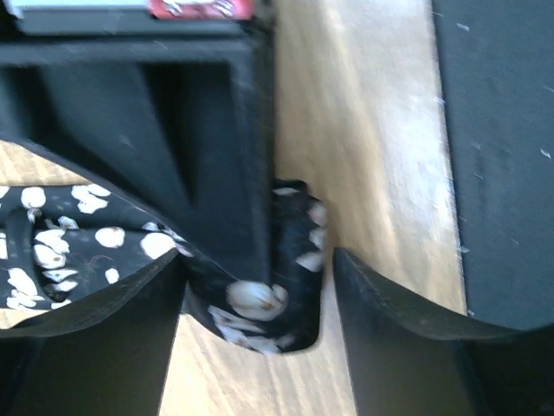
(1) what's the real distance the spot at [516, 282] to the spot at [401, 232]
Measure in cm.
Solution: Roughly 5.1 centimetres.
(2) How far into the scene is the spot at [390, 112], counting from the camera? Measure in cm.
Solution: It's about 13.2 centimetres away.
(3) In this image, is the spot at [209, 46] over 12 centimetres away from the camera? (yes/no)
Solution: no
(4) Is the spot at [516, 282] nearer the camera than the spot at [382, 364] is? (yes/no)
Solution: no
